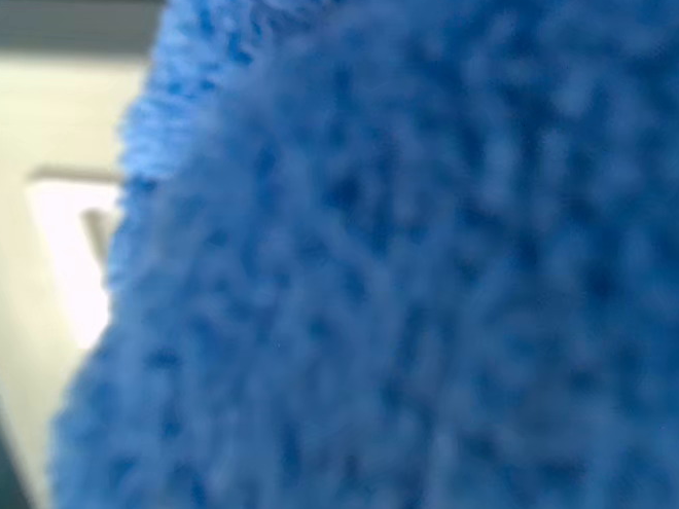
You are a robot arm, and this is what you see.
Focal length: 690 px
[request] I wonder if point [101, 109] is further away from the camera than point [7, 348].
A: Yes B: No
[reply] B
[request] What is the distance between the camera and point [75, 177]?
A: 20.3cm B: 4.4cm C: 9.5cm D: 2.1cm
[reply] C
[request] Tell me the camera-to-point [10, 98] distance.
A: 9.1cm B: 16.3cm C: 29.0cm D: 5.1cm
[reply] A
